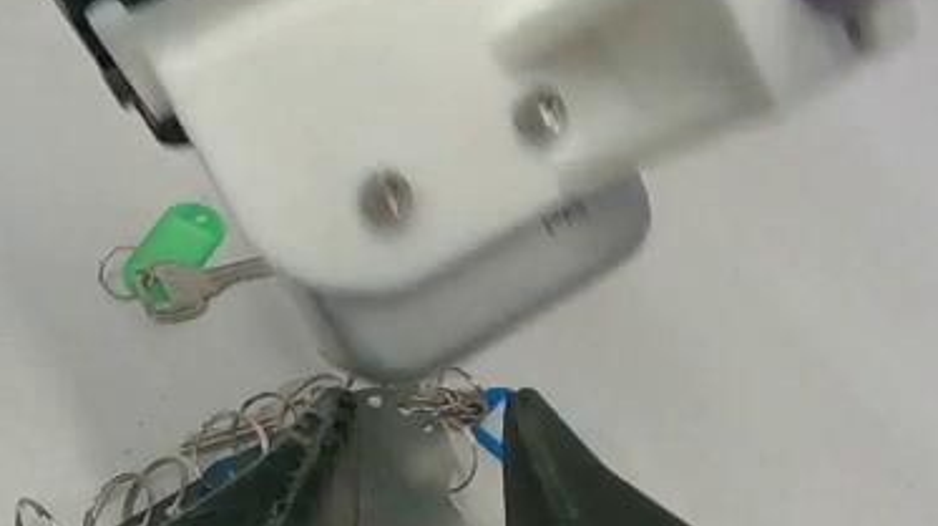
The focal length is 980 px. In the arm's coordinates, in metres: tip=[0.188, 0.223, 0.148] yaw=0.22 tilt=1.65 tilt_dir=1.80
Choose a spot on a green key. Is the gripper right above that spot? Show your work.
Green key: at (189, 230)
Going straight down, the gripper lands at: (431, 410)
Gap right in the picture ≈ -0.070 m
Gap up in the picture ≈ 0.169 m
Picture right, in the arm's axes = (cos(yaw), sin(yaw)) = (cos(0.22), sin(0.22)) = (0.976, 0.218)
Picture up, in the arm's axes = (-sin(yaw), cos(yaw)) = (-0.218, 0.976)
Move = gap right × picture right + gap up × picture up = -0.070 × (0.976, 0.218) + 0.169 × (-0.218, 0.976) = (-0.105, 0.150) m
Target = tip + move = (0.188, 0.223) + (-0.105, 0.150) = (0.083, 0.373) m
Distance to move = √((-0.105)² + 0.150²) = 0.183 m
Lined up (within 0.02 m)? 0.183 ≥ 0.02, so no
